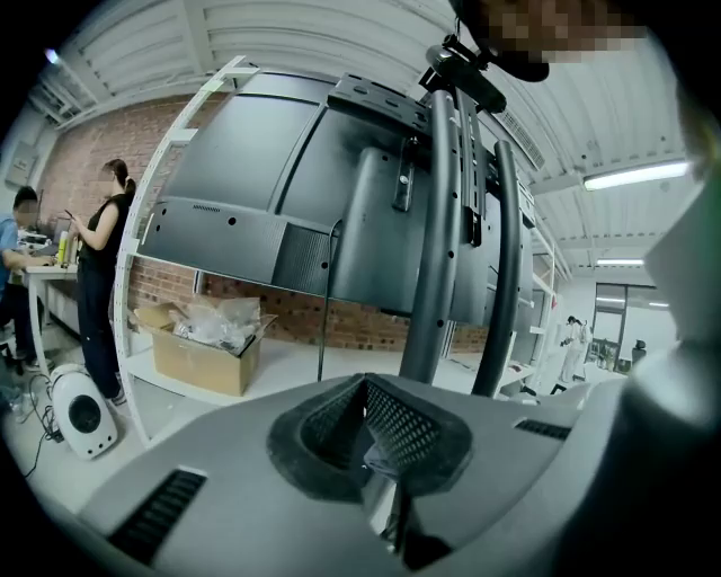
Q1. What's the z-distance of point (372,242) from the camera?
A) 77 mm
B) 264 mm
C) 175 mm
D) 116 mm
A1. B) 264 mm

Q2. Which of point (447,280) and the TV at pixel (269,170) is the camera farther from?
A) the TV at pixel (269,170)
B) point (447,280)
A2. A) the TV at pixel (269,170)

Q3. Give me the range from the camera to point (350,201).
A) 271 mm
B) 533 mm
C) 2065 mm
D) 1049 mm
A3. A) 271 mm

